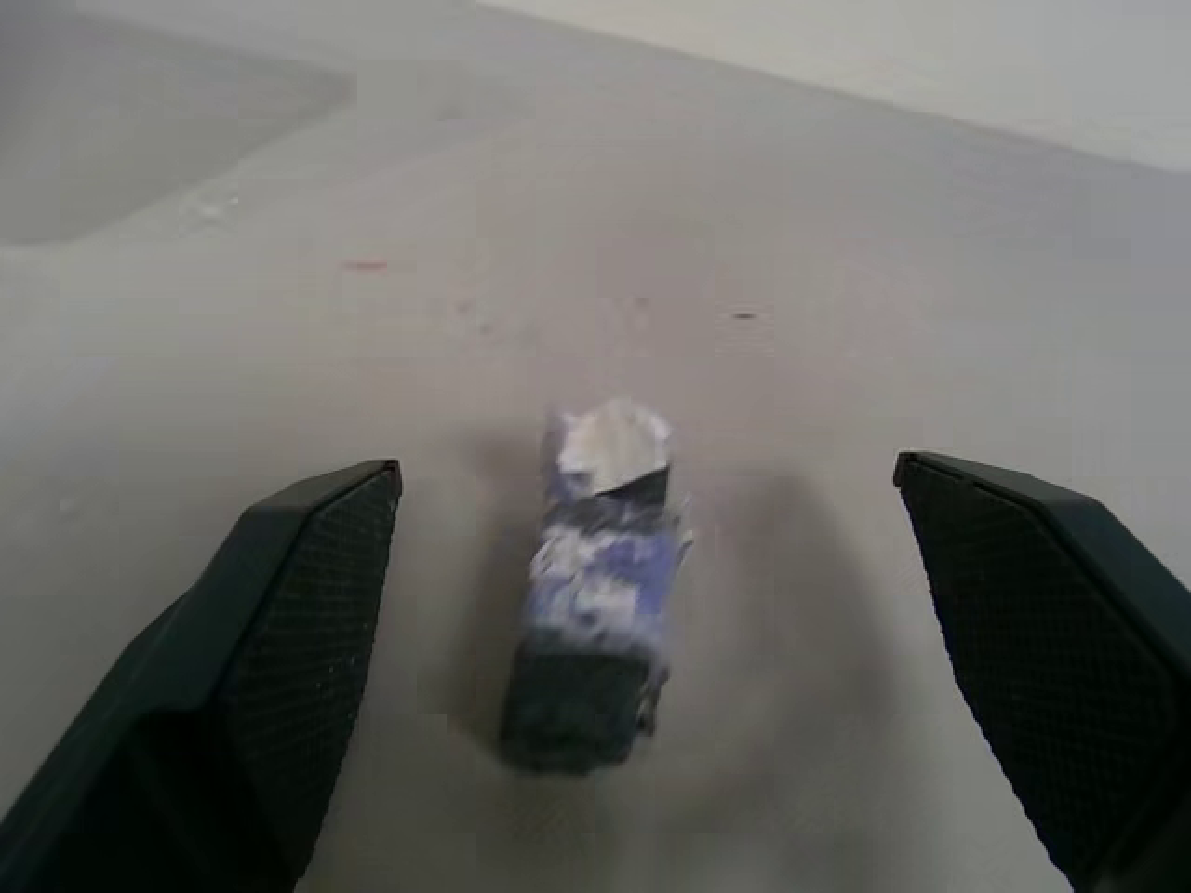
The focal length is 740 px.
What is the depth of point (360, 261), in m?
0.152
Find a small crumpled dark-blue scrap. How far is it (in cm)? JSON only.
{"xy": [590, 588], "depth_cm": 8.5}
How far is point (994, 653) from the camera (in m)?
0.077
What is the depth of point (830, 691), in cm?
9.5
